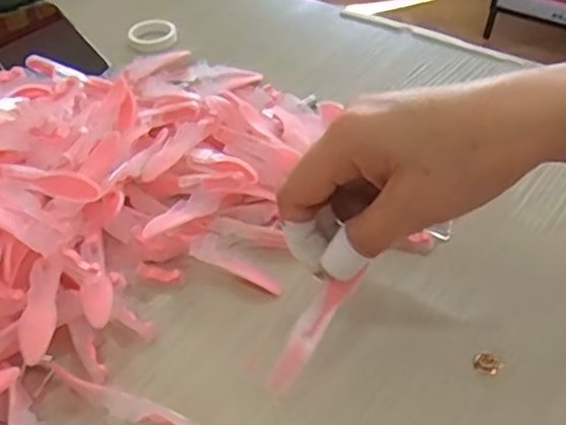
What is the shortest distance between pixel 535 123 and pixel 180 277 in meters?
0.20

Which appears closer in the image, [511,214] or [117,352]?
[117,352]

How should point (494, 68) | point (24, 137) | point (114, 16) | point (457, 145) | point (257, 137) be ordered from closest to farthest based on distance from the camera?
point (457, 145) → point (24, 137) → point (257, 137) → point (494, 68) → point (114, 16)

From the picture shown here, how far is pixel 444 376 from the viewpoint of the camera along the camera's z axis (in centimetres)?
30.4

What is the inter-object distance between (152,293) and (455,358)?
162mm

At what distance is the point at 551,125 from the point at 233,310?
179mm

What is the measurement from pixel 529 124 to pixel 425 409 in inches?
5.32

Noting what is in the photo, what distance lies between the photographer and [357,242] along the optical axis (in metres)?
0.27

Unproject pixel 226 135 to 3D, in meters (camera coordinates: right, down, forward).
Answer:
(-0.037, -0.051, 0.421)

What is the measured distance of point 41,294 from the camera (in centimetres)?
30.4

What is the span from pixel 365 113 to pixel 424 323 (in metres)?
0.12

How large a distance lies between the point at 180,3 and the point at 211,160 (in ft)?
1.15

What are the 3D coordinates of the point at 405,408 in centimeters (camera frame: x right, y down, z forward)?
(5.6, 8.9, 29.1)

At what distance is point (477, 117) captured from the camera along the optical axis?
246 millimetres

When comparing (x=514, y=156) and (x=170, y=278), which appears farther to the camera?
(x=170, y=278)

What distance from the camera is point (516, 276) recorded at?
339 millimetres

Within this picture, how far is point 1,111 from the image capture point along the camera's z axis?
36.9 centimetres

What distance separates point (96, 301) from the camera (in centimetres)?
31.6

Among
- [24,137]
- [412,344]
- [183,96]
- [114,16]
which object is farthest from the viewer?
[114,16]

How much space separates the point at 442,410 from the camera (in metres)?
0.29

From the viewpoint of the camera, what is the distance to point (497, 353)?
310mm

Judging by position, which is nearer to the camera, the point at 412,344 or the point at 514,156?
the point at 514,156

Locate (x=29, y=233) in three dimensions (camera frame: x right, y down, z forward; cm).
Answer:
(-12.4, 1.0, 31.4)
